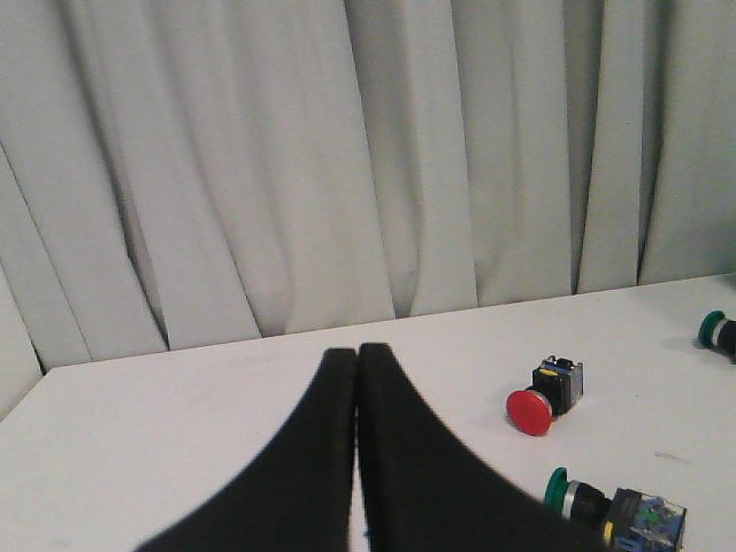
is there a red button here
Answer yes or no.
Answer:
yes
Which is nearer in depth, the spot at (556,176) or the spot at (244,508)?
Answer:
spot at (244,508)
Please report the distance between the lens and the spot at (674,357). Measure in m. Number only.
Answer:
0.555
